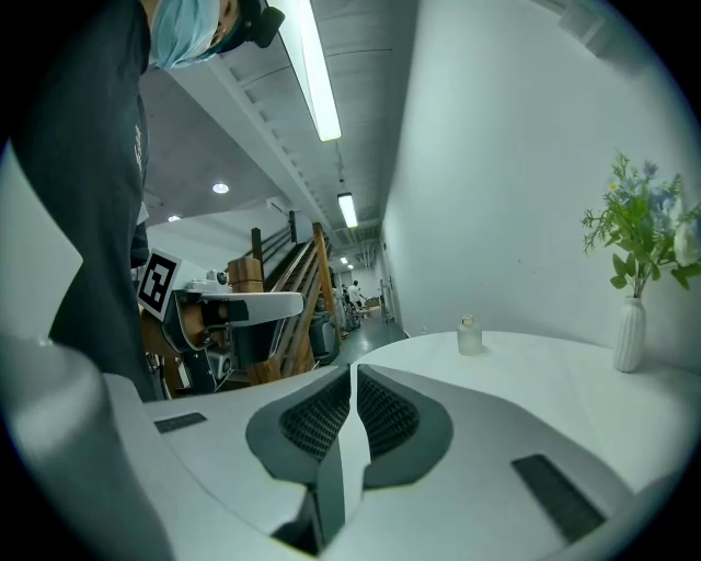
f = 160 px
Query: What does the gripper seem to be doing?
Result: Approaching something on a white table
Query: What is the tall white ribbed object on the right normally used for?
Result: It is a vase, used for holding flowers.
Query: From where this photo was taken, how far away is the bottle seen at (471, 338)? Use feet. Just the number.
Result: 1.3
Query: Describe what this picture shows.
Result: A gripper with dark textured fingers is held over a white table with a small bottle and a vase of flowers, while a person in a face mask stands at the left and a long room with a wooden-railed staircase stretches behind.
